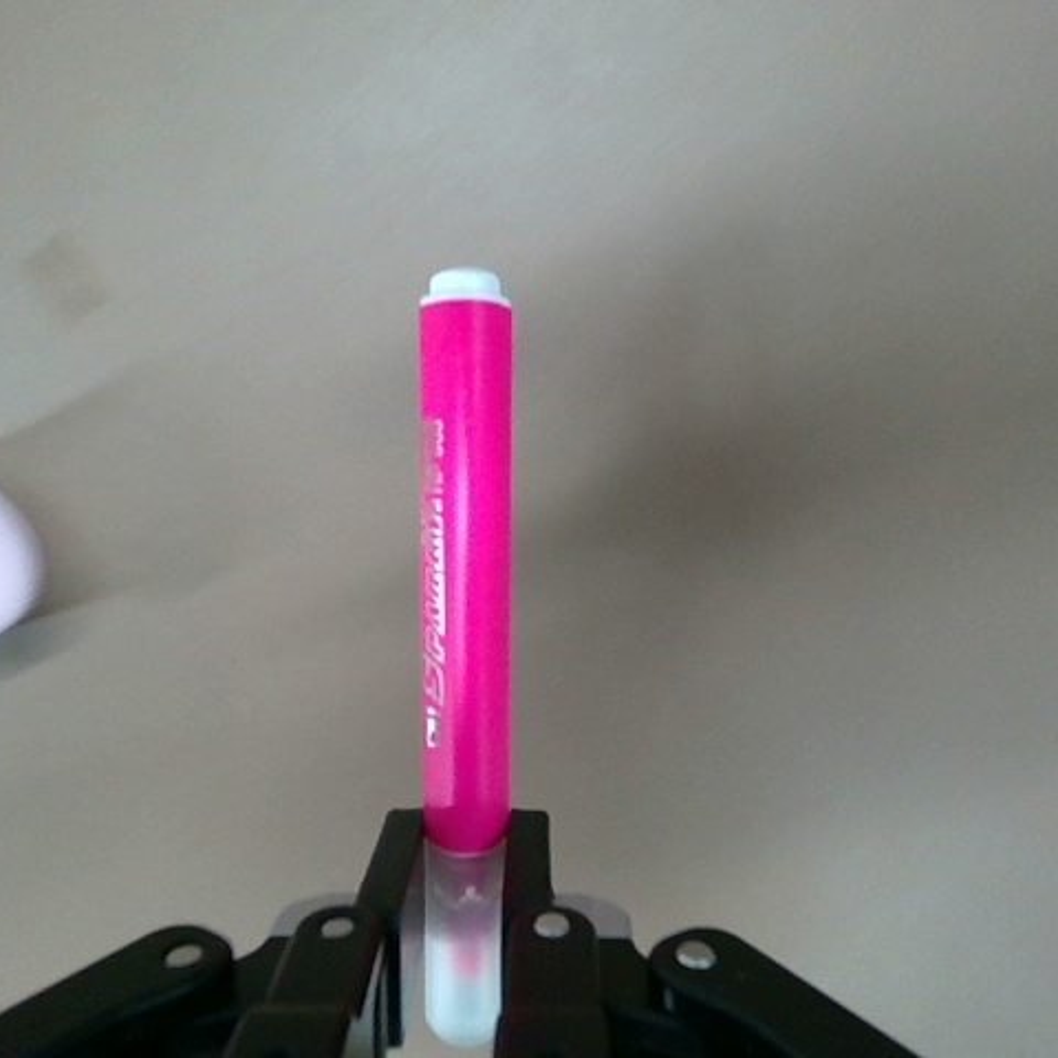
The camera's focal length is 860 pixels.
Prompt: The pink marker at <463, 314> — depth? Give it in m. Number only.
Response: 0.13

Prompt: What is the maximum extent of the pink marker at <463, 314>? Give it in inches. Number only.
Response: 4

